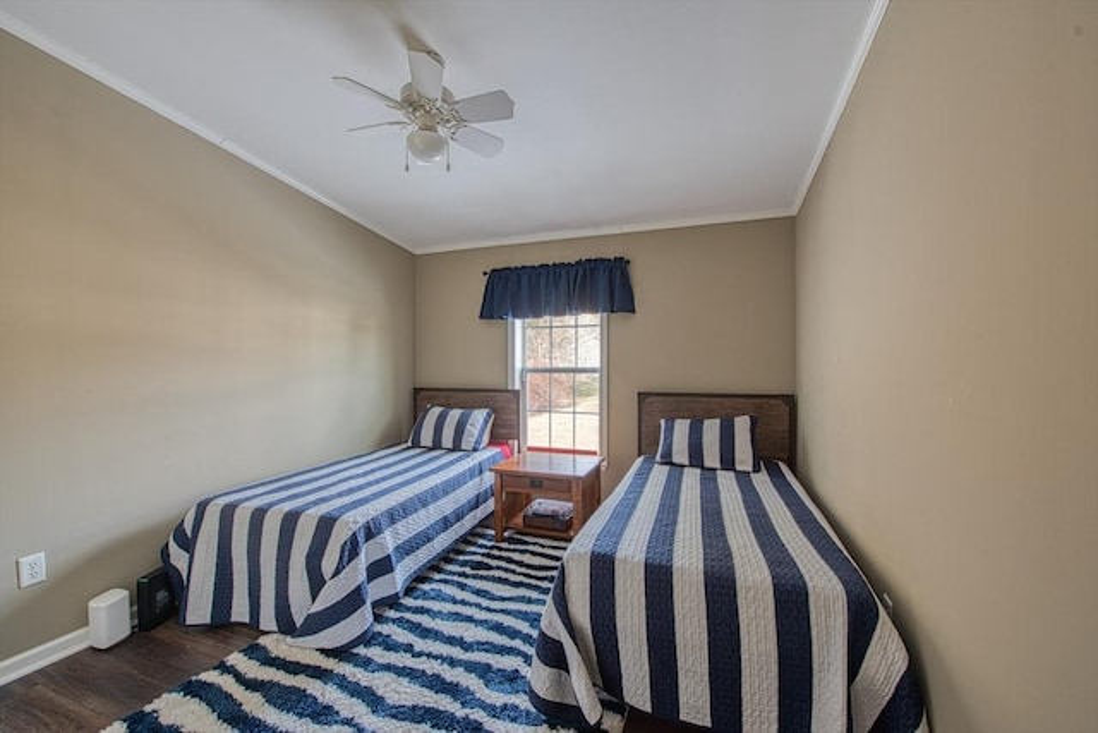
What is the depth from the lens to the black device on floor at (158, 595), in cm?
190.4
